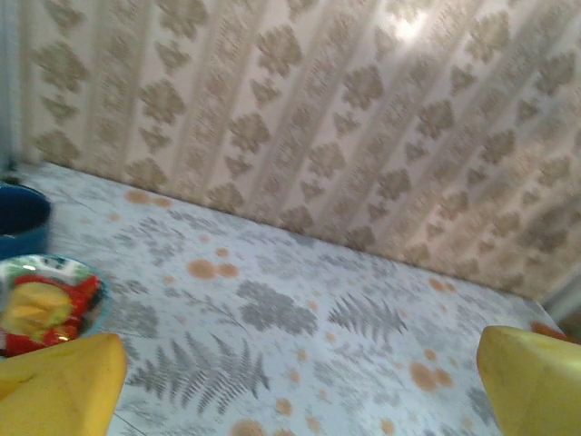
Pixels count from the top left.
Please give distance of the cup at (17, 218) from the surface at (152, 134). In mm, please. Just the number.
239
The cup at (17, 218) is how far from the camera in mm? Just the number.
392
Who is nearer to the camera, the surface at (162, 222) or the surface at (427, 177)?
surface at (162, 222)
